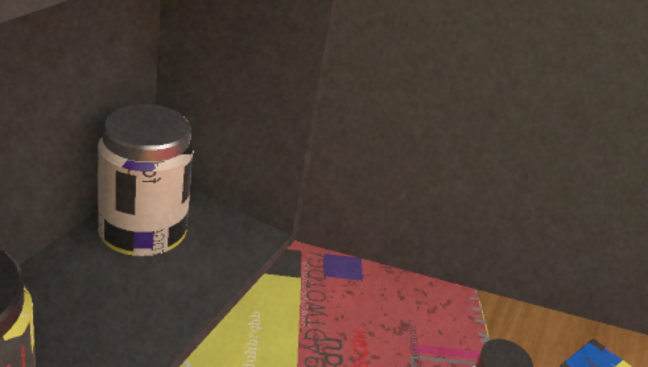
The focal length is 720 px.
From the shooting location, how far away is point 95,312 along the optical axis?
0.55 m

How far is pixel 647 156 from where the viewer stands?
555 millimetres

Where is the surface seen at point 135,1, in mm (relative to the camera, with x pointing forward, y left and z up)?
(578, 152, 147)

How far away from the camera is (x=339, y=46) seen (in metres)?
0.56

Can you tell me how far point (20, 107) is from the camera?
0.51 meters

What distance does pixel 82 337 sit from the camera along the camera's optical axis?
532 mm

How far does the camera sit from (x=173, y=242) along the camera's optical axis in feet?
2.01

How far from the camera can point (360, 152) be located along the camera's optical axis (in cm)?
60.9

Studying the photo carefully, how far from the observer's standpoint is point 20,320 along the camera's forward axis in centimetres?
39.3

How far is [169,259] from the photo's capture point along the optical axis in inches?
24.11
